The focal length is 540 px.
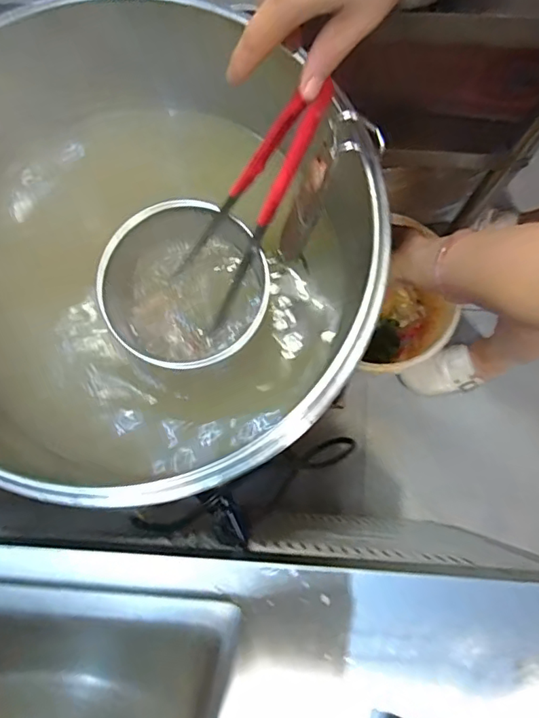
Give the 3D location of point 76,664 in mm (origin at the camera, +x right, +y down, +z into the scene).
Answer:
(-131, 206, 362)

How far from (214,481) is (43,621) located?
164mm

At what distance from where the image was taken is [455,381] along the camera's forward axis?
1.21 metres

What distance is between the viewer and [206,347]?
57.0 cm

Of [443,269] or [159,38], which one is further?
[159,38]

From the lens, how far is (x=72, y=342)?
554mm

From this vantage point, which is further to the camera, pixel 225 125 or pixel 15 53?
pixel 225 125

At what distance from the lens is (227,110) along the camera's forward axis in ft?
1.98

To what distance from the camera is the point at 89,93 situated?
1.874 feet

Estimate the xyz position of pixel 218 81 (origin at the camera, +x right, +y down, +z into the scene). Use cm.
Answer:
(-5.7, -31.1, 59.9)

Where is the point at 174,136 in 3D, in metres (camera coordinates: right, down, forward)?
(-0.108, -0.252, 0.607)

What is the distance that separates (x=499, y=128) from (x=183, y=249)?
19.65 inches

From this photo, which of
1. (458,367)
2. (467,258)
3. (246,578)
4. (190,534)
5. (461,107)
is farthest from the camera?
(458,367)

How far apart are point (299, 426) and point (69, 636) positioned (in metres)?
0.22

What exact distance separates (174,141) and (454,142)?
0.41 metres

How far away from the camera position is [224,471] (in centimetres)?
39.1

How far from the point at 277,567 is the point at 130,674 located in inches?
4.86

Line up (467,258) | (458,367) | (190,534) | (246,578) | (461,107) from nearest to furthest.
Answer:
(246,578)
(467,258)
(190,534)
(461,107)
(458,367)

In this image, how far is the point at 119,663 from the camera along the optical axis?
0.36m

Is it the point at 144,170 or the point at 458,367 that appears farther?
the point at 458,367

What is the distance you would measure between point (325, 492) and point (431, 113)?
0.76 m

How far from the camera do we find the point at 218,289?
0.57m

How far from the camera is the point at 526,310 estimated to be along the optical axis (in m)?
0.40
